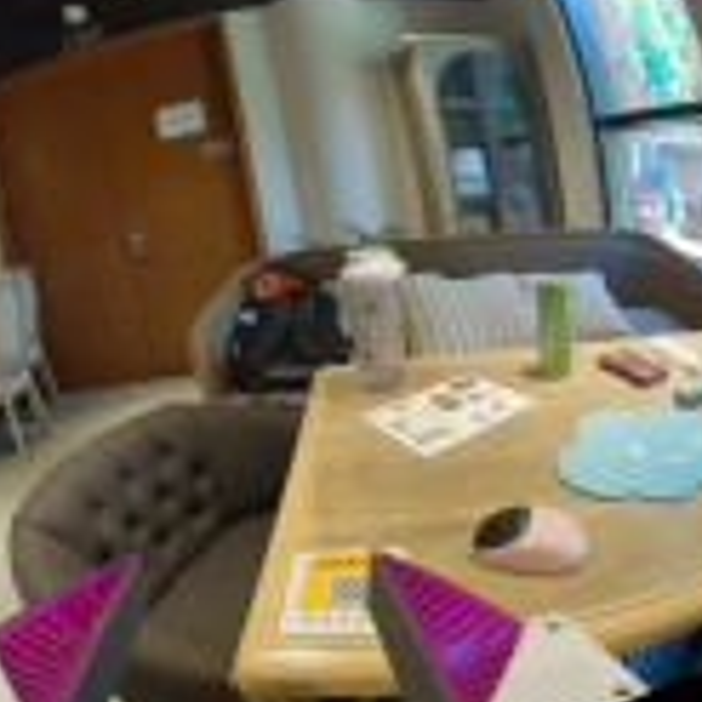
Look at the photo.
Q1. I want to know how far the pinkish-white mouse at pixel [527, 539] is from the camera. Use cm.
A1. Approximately 37.9 cm.

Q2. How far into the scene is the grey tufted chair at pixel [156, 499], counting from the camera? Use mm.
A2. Approximately 797 mm.

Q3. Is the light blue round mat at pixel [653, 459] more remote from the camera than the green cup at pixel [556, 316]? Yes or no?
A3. No.

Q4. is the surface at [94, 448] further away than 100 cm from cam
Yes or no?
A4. No.

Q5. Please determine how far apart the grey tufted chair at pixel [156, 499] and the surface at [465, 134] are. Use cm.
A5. Approximately 264.5 cm.

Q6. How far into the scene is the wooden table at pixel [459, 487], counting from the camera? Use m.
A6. Approximately 0.512 m.

